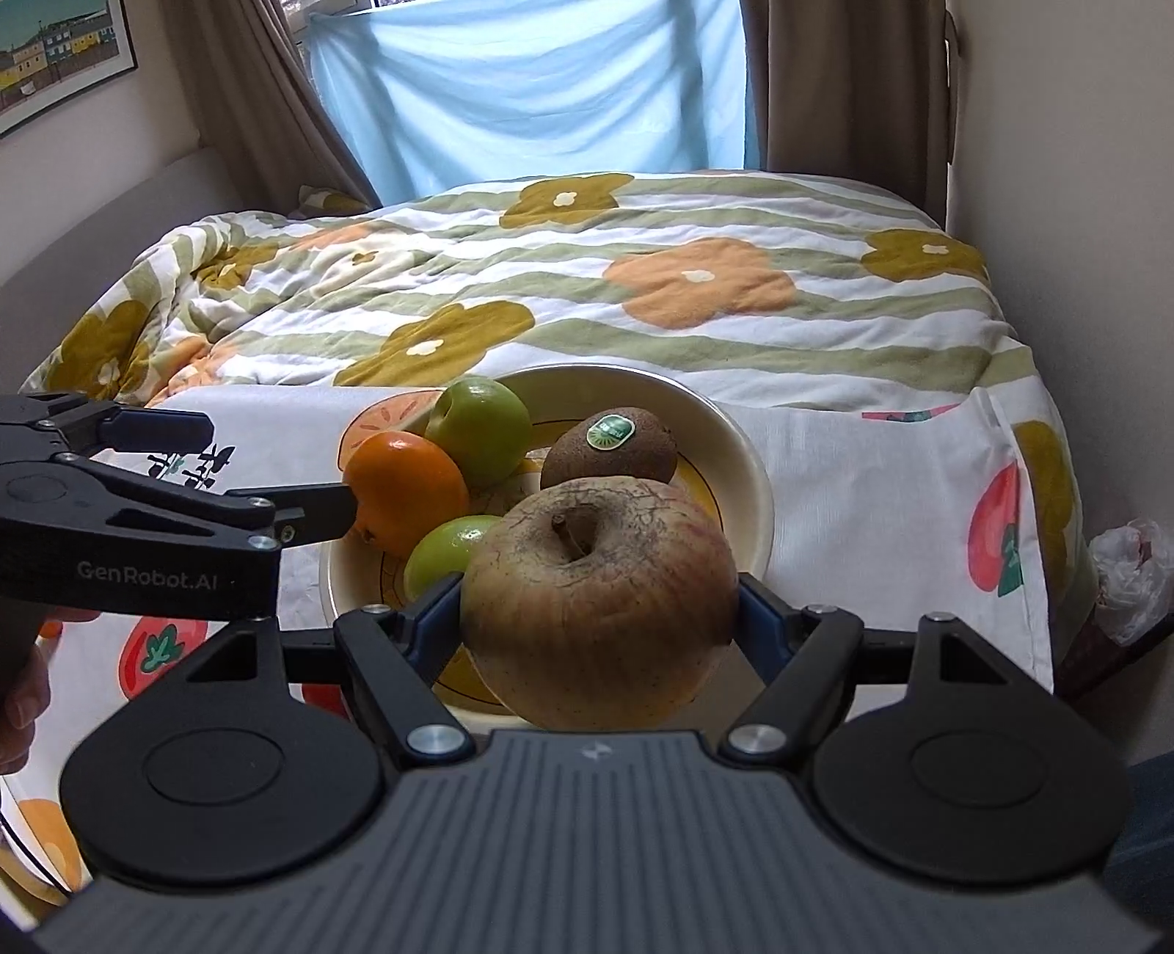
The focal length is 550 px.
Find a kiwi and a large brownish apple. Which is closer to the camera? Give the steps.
Kiwi: at (621, 442), depth ≈ 23.6 cm
Large brownish apple: at (601, 594), depth ≈ 10.3 cm
Comparison: 10.3 < 23.6
Answer: large brownish apple
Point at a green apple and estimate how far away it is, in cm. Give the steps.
Position in the image: (478, 422)
Edges: (447, 389), (516, 467)
Apparent size = √((516 − 447)² + (467 − 389)²) = 104 px
Actual size ≈ 5.1 cm
Distance = focal length × actual size / apparent size = 550 × 5.1 / 104 = 27.0 cm
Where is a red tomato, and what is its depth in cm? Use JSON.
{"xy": [156, 643], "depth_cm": 23.5}
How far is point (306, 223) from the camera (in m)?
1.27
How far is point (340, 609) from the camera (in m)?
0.20
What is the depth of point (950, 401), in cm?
51.8
